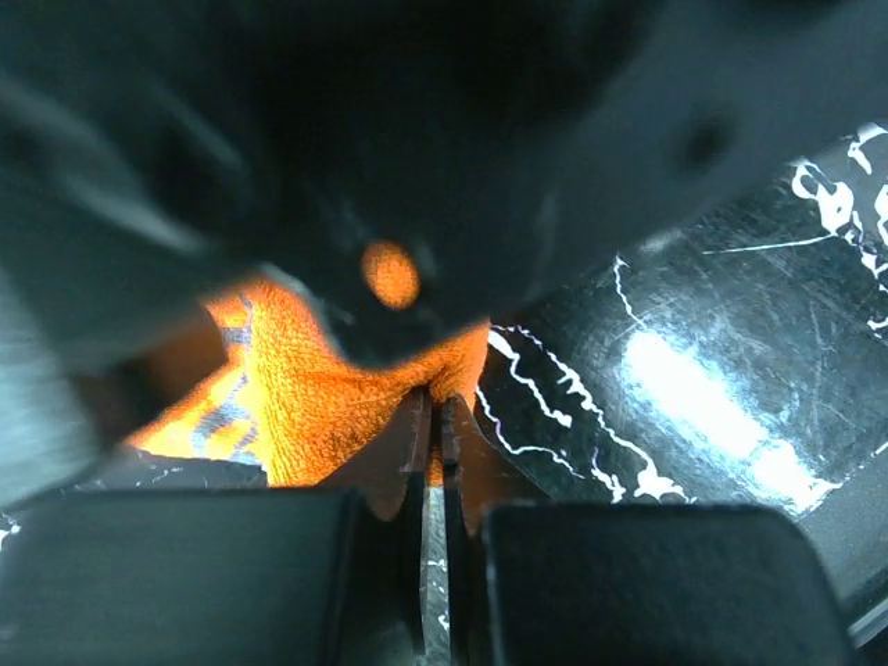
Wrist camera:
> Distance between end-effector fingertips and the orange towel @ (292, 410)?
4.2 centimetres
